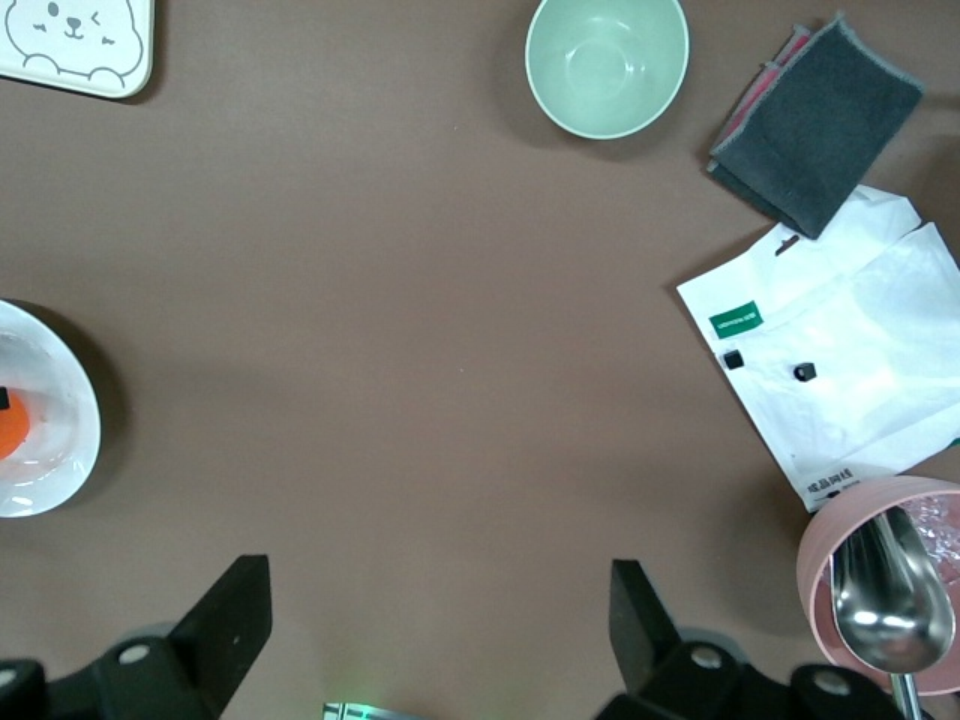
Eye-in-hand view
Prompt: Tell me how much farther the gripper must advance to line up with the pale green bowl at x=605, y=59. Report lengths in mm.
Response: Roughly 335 millimeters ahead of the tips.

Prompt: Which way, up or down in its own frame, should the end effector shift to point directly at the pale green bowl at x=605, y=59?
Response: You'd move up.

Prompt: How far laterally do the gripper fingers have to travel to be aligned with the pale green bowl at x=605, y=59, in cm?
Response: Around 11.2 centimeters right.

